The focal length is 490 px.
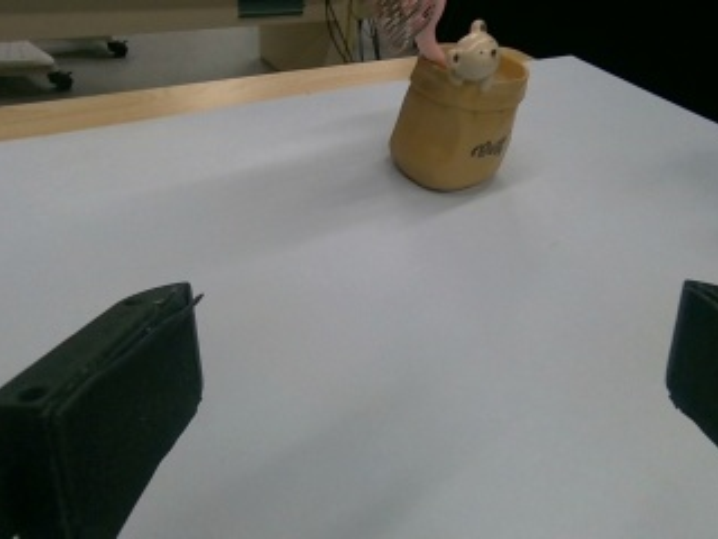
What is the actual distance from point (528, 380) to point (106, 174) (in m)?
0.270

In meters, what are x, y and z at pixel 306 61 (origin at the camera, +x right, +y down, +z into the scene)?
(-0.197, -0.783, 1.843)

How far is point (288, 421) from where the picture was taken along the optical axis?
195mm

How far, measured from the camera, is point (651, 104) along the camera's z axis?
0.526 metres

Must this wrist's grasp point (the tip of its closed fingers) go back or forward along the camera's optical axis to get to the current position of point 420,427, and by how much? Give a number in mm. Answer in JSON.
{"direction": "forward", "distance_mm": 86}

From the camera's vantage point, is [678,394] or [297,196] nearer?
[678,394]

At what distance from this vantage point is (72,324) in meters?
0.217

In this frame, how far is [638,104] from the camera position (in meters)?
0.521

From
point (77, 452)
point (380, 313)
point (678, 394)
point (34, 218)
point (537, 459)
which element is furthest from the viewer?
point (34, 218)

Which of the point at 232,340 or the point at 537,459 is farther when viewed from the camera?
the point at 232,340

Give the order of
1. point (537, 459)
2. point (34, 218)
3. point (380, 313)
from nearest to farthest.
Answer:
point (537, 459) → point (380, 313) → point (34, 218)

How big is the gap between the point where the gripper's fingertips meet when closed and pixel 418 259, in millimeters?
168

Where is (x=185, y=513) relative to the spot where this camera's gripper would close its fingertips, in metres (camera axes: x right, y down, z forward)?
(-0.073, 0.074, 0.052)

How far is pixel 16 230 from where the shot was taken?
0.258m

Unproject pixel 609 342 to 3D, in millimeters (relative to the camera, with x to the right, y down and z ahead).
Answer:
(131, 38, 248)

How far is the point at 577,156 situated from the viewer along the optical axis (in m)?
0.405

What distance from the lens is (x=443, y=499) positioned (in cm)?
17.7

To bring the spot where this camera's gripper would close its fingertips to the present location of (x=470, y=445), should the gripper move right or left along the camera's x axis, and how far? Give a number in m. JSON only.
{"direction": "right", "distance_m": 0.030}

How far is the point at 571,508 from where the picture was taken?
0.591 ft

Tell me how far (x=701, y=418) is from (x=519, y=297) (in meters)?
0.187

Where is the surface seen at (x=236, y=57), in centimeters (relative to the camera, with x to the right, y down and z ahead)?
(-51.5, -89.8, 208.1)

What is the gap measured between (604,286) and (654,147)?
241 millimetres

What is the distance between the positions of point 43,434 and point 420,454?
0.156 meters

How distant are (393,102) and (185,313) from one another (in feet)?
1.294

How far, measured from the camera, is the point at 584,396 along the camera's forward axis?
220 mm

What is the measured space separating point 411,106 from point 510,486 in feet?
0.764

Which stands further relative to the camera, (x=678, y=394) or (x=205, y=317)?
(x=205, y=317)
